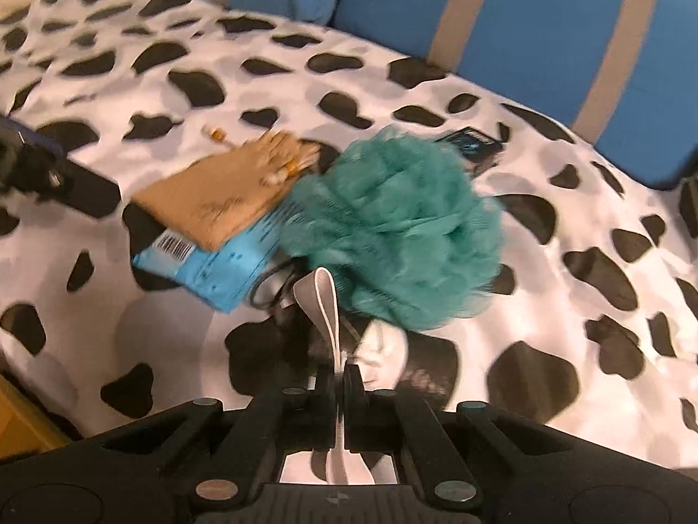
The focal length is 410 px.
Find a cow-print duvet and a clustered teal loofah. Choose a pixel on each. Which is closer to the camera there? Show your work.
Cow-print duvet: at (627, 326), depth: about 28.0 cm
Clustered teal loofah: at (407, 241), depth: about 20.4 cm
Compare the depths: 20.4 < 28.0
Closer: clustered teal loofah
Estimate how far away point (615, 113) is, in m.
0.421
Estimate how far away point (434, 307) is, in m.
0.211
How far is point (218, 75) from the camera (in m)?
0.413
